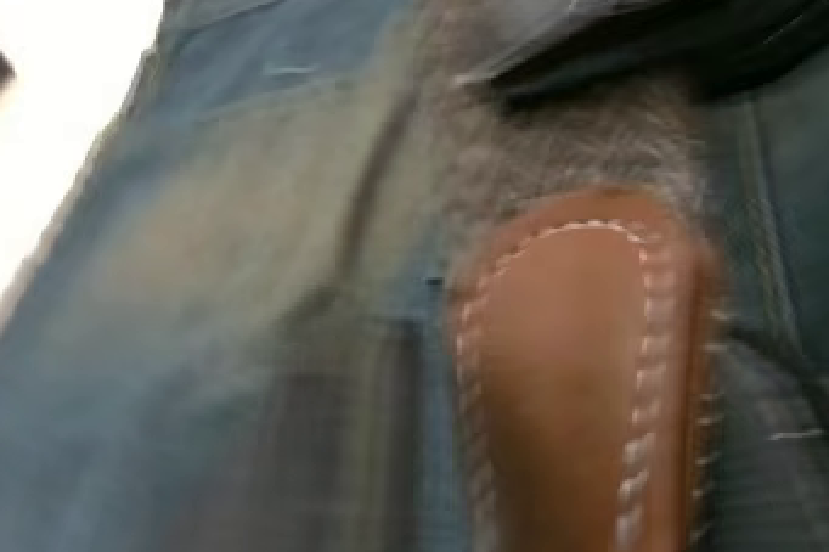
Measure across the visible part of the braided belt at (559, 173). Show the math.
Real span ≈ 2.9 cm
Opposite edges: (441, 187), (695, 158)
Span in pixels = sqrt((695 - 441)^2 + (187 - 158)^2) = 256 px
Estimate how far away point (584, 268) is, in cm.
9.3
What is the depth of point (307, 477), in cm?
6.7
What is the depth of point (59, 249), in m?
0.367
